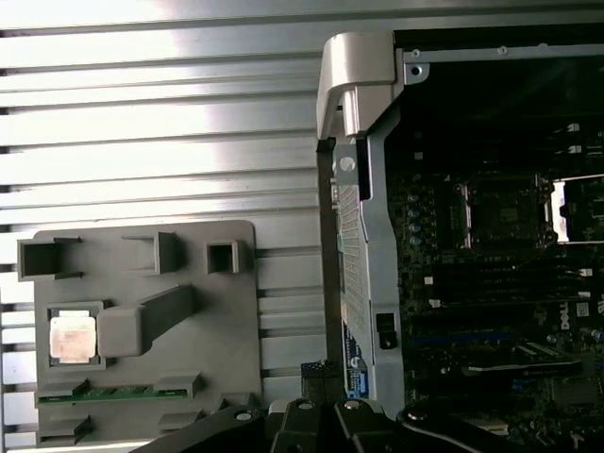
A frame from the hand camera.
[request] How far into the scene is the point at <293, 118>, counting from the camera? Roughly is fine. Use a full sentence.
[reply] The distance between the lens and the point at <293, 118> is 38 centimeters.
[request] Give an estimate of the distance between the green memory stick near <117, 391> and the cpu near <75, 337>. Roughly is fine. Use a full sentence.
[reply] Between the green memory stick near <117, 391> and the cpu near <75, 337>, the distance is 6 centimeters.
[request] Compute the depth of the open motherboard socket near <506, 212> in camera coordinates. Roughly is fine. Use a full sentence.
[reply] The camera is separated from the open motherboard socket near <506, 212> by 36 centimeters.
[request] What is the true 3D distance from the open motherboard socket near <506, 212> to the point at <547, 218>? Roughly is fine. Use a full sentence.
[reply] Measured point to point, the open motherboard socket near <506, 212> and the point at <547, 218> are 4 centimeters apart.
